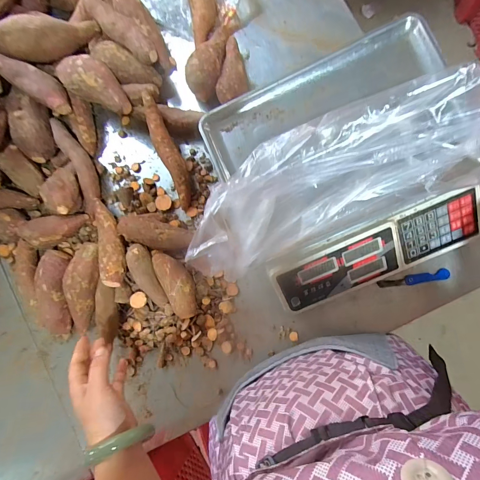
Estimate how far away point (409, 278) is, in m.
0.495
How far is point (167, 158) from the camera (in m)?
0.510
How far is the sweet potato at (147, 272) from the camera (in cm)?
51.7
